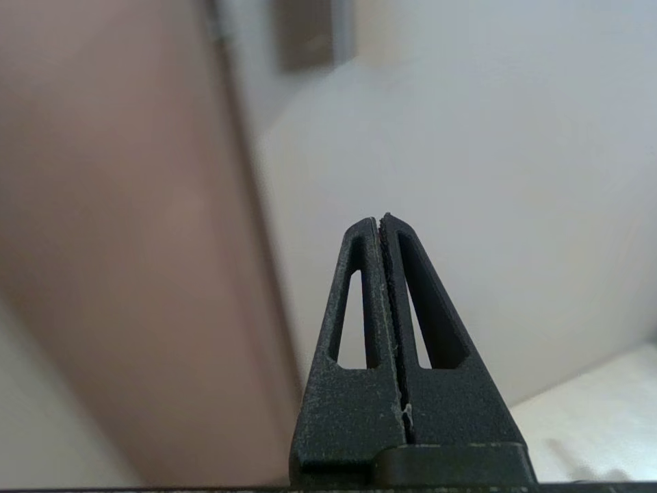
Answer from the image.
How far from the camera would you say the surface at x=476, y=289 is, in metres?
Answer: 0.743 m.
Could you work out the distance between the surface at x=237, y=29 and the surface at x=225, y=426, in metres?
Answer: 0.654 m.
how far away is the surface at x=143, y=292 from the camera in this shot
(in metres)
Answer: 0.577 m.
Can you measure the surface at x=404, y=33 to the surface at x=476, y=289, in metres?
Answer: 0.448 m.
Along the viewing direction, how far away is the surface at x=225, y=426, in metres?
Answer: 0.795 m.
